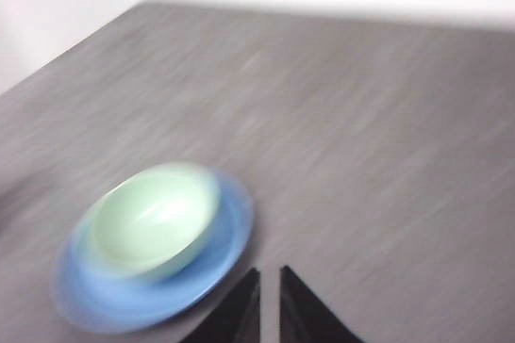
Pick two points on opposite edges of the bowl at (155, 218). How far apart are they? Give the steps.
True size ~ 13.6 cm
Opposite edges: (88, 215), (211, 223)
Apparent size = sqrt((211 - 88)**2 + (223 - 215)**2) = 123 px
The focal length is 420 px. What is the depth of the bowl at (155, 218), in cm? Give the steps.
Depth = focal length * true size / apparent size = 420 * 13.6 / 123 = 46.4 cm
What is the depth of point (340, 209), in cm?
48.7
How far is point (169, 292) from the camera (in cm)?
43.7
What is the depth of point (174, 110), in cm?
68.6
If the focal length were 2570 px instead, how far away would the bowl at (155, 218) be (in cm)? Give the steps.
Depth = focal length * true size / apparent size = 2570 * 13.6 / 123 = 284.2 cm
